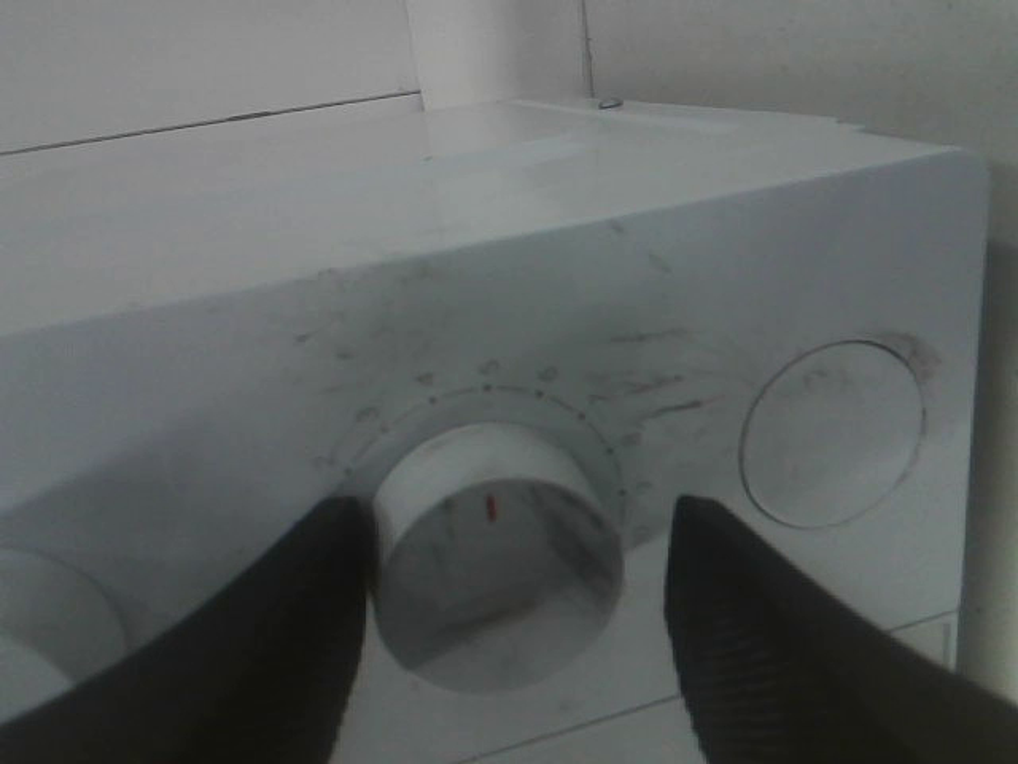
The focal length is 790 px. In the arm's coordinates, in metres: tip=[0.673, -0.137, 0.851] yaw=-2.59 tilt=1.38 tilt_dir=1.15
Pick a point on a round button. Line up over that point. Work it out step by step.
Round button: at (831, 430)
Going straight down, the gripper lands at: (509, 557)
Error right in the image ≈ -0.010 m (measured in the arm's xy plane; from this camera angle, the point appears right of the landing spot)
Error up in the image ≈ -0.002 m
Image right, in the arm's axes = (cos(yaw), sin(yaw)) = (cos(-2.59), sin(-2.59)) = (-0.852, -0.524)
Image up, in the arm's axes = (-sin(yaw), cos(yaw)) = (0.524, -0.852)
Move = error right × image right + error up × image up = -0.010 × (-0.852, -0.524) + (-0.002) × (0.524, -0.852) = (0.007, 0.007) m
New position = tip + move = (0.673, -0.137) + (0.007, 0.007) = (0.680, -0.130) m
Length of the move = √(0.007² + 0.007²) = 0.010 m
Lined up before the move (within 0.02 m)? 0.010 < 0.02, so yes
